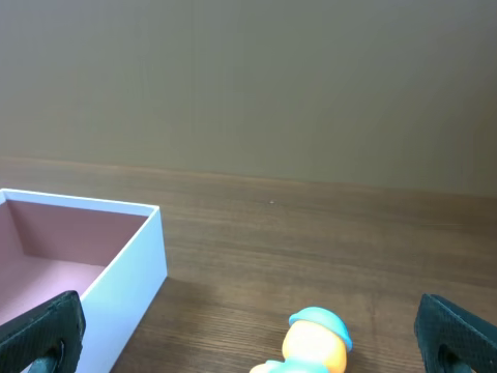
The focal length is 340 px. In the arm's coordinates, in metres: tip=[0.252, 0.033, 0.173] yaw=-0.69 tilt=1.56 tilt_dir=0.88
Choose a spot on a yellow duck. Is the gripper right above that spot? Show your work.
Yellow duck: at (316, 347)
Where the gripper would land: below the picture
Error right in the picture ≈ 0.053 m
Error up in the picture ≈ 0.110 m
Picture right, in the arm's axes = (cos(yaw), sin(yaw)) = (cos(-0.69), sin(-0.69)) = (0.771, -0.637)
Picture up, in the arm's axes = (-sin(yaw), cos(yaw)) = (0.637, 0.771)
Move = error right * picture right + error up * picture up = 0.053 * (0.771, -0.637) + 0.110 * (0.637, 0.771) = (0.111, 0.051) m
Goal = tip + move = (0.252, 0.033) + (0.111, 0.051) = (0.363, 0.084) m
Length of the move = sqrt(0.111^2 + 0.051^2) = 0.122 m
Lined up (within 0.02 m)? 0.122 >= 0.02, so no
